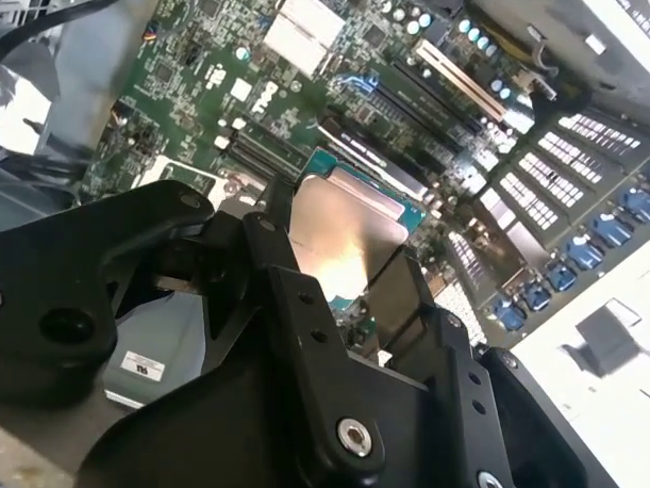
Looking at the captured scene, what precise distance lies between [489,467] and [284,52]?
0.984 feet

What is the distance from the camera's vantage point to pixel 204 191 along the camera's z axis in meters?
0.364

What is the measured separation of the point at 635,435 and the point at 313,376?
0.727 metres

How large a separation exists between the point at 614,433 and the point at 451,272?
17.22 inches

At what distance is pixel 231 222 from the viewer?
115 millimetres

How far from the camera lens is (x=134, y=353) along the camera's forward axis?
322 millimetres

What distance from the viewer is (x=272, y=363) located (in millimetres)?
77

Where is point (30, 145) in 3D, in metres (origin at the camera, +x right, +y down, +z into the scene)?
(-0.184, -0.061, 0.261)

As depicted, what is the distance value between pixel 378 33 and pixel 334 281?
0.732ft

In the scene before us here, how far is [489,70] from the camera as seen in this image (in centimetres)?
31.3

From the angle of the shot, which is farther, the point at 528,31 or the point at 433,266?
the point at 433,266

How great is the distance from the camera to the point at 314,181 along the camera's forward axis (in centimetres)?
13.5

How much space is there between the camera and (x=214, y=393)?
0.068 metres

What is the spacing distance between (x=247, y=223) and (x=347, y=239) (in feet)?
0.153

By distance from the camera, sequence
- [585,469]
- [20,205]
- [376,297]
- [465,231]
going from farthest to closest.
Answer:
[20,205] > [465,231] > [376,297] > [585,469]

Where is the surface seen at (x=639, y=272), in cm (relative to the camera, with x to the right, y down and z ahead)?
(17.3, 1.6, 22.8)

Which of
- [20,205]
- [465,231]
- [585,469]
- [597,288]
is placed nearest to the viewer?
[585,469]

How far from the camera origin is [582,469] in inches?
3.31

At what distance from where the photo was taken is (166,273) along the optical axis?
0.100 m

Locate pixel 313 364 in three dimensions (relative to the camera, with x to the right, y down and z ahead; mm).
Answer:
(-2, 20, 71)

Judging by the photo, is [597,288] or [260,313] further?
[597,288]

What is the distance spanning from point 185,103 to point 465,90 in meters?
0.213

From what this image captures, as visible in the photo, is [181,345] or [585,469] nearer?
[585,469]
